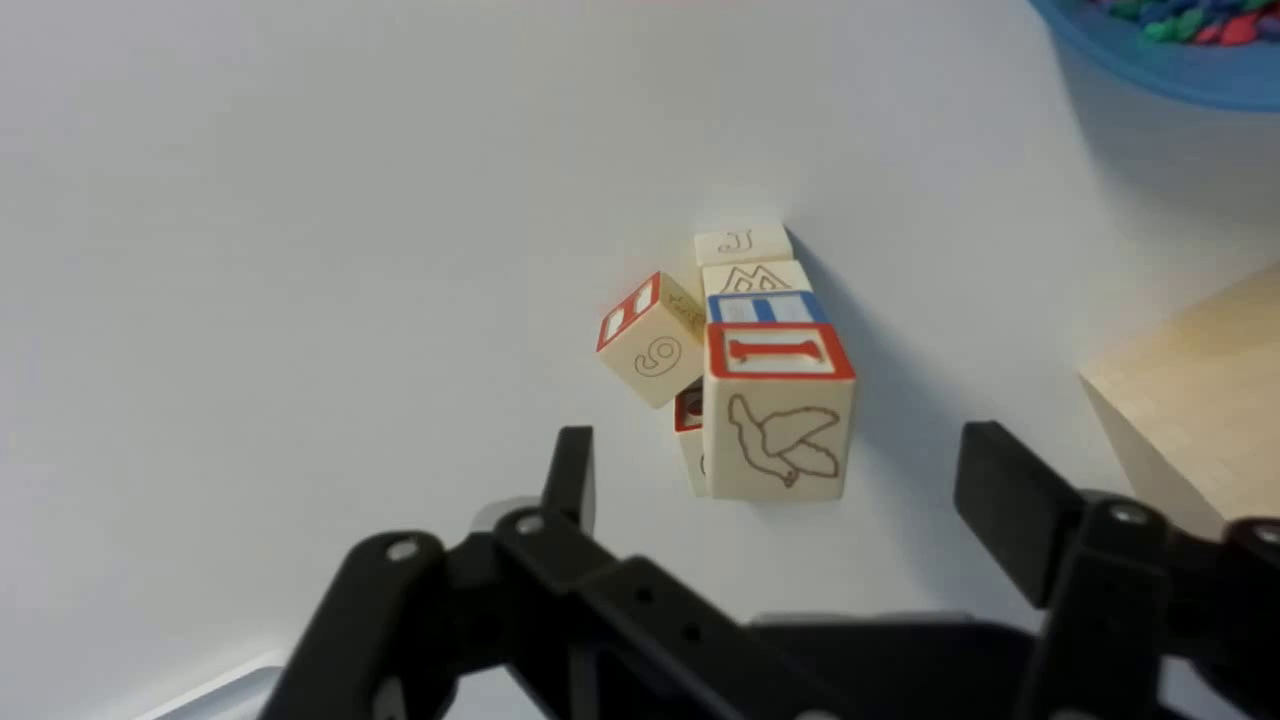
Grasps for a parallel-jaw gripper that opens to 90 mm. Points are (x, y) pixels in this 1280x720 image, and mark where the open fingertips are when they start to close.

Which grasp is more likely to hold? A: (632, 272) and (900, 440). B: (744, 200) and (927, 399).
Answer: A

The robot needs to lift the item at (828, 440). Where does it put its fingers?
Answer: [[658, 379], [872, 375]]

